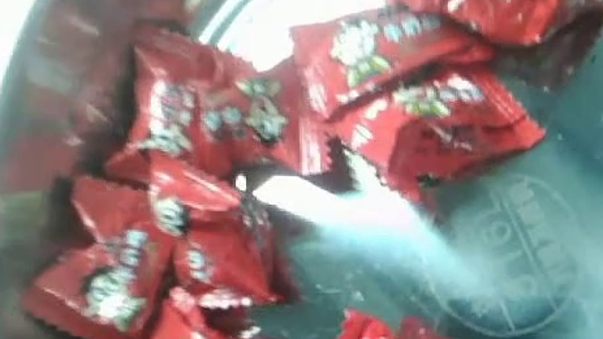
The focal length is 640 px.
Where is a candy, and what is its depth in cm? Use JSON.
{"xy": [348, 58], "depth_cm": 14.7}
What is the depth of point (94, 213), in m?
0.151
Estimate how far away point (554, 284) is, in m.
0.149
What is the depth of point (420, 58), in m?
0.145
